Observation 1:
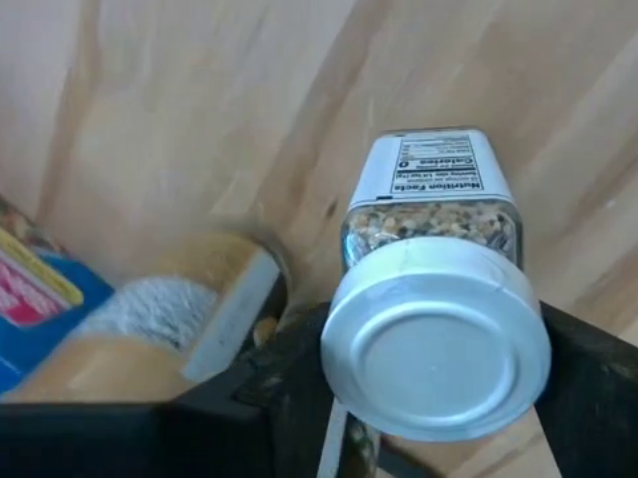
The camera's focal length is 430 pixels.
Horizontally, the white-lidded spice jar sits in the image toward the right.
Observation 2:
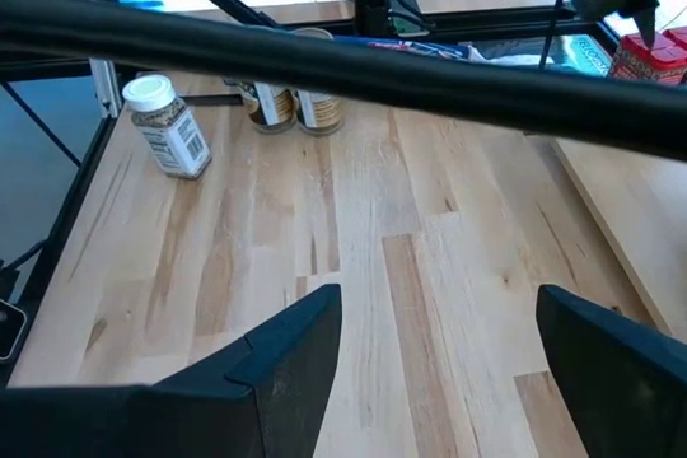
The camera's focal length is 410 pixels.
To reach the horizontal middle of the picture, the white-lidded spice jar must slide right.
